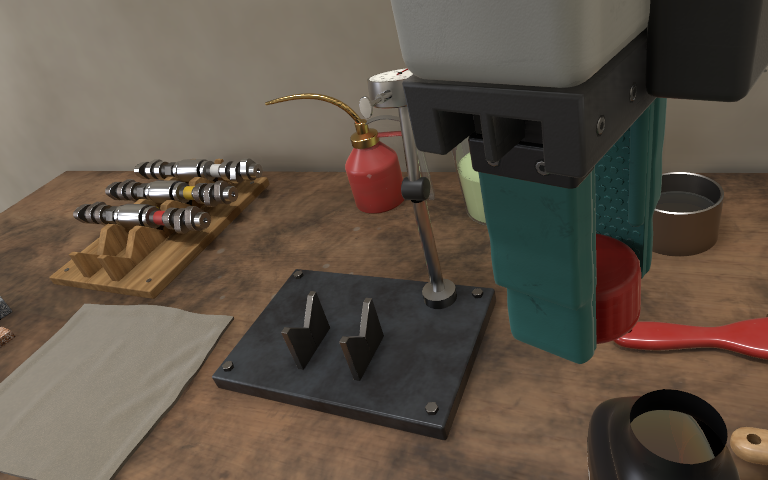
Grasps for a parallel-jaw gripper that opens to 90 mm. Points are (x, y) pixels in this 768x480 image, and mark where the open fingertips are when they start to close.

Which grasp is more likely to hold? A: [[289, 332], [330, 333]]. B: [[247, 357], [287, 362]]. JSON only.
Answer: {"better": "A", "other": "finger_hits_object"}

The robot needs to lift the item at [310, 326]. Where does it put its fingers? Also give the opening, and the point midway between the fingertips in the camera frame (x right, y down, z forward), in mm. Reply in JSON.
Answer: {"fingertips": [[298, 313], [336, 329]], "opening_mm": 57, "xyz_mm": [-70, 85, 573]}

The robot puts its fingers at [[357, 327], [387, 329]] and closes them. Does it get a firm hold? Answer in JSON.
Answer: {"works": true}

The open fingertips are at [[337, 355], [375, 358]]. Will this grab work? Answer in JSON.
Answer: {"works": true}

